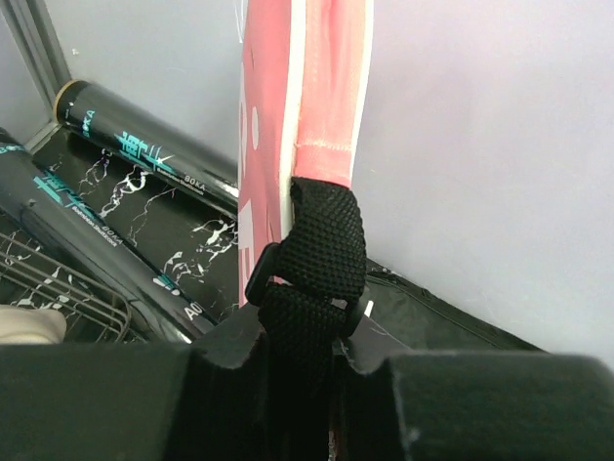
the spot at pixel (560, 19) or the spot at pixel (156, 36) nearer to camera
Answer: The spot at pixel (560, 19)
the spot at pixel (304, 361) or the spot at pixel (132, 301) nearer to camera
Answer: The spot at pixel (304, 361)
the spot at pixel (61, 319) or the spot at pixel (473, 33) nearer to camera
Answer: The spot at pixel (473, 33)
